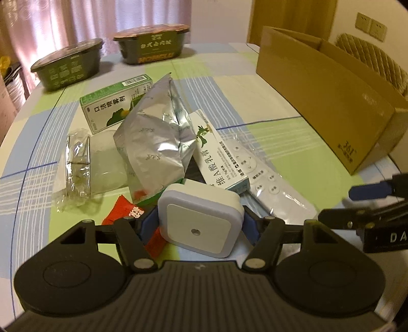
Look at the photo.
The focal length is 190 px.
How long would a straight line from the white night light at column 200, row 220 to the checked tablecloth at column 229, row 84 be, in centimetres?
About 33 cm, straight-line.
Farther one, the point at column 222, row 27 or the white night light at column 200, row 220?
It would be the point at column 222, row 27.
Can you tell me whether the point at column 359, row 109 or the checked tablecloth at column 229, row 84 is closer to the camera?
The point at column 359, row 109, I think.
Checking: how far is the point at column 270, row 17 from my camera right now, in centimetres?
Roughly 55 cm from the viewpoint.
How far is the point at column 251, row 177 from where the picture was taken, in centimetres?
Approximately 21 cm.
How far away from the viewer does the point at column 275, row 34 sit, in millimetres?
Around 308 mm.
